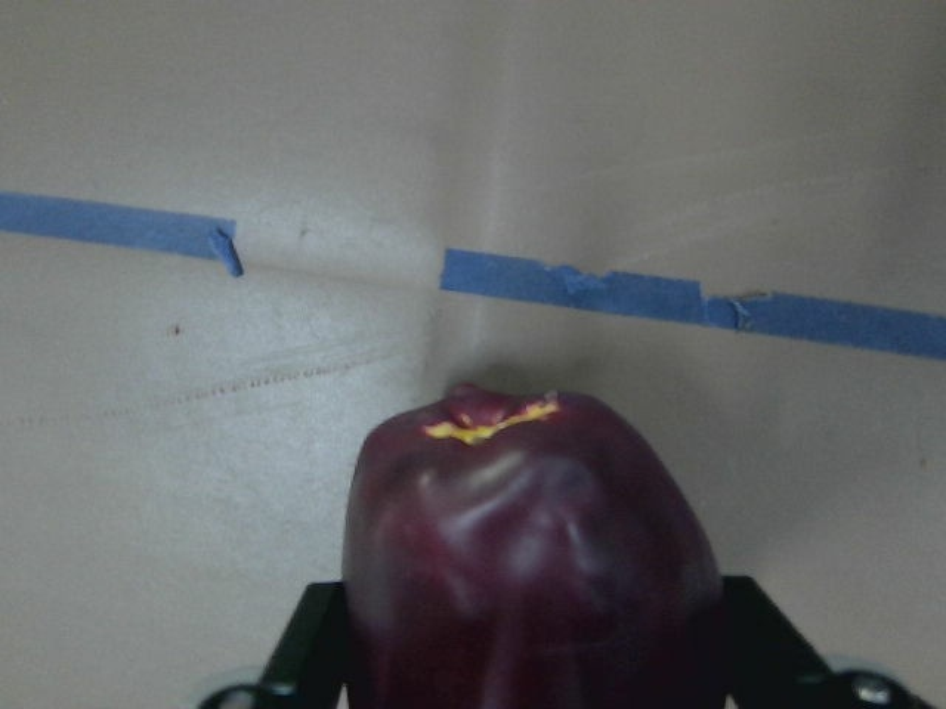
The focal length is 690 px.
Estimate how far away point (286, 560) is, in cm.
18.5
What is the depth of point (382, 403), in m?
0.172
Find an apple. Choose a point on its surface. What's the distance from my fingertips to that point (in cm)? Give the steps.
Where the fingertips would meet: pixel (526, 601), depth ≈ 16.0 cm
Apple: pixel (529, 564), depth ≈ 12.5 cm
Forward = object depth − fingertip depth = 12.5 − 16.0 = -3.5 cm
Right of the fingertips ≈ -0.2 cm
Down from the fingertips ≈ -1.9 cm
Straight-line distance = √(forward² + right² + down²) = √((-3.5)² + (-0.2)² + (-1.9)²) = 4.0 cm
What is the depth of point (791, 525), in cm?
16.9
